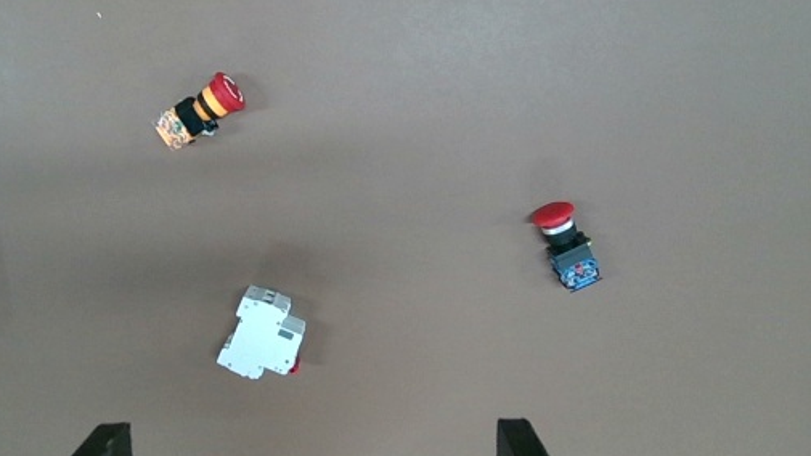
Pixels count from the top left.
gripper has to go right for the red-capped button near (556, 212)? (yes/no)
Yes.
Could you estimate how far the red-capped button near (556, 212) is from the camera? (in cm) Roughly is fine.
55
